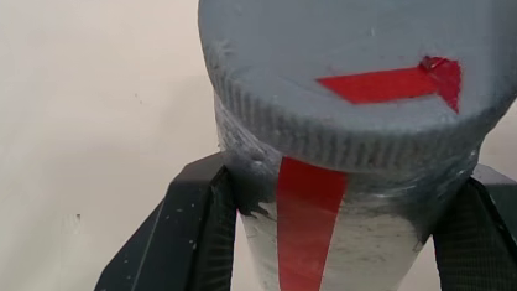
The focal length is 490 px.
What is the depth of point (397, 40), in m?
0.063
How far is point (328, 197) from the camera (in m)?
0.067
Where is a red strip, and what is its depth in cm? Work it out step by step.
Location: (437, 76)
Endpoints: (339, 75), (460, 85)
Size in the image = √((460 − 339)² + (85 − 75)²) = 121 px
True size ≈ 1.5 cm
Distance = focal length × true size ÷ size in the image = 490 × 1.5 ÷ 121 = 6.1 cm
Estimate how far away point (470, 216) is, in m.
0.077
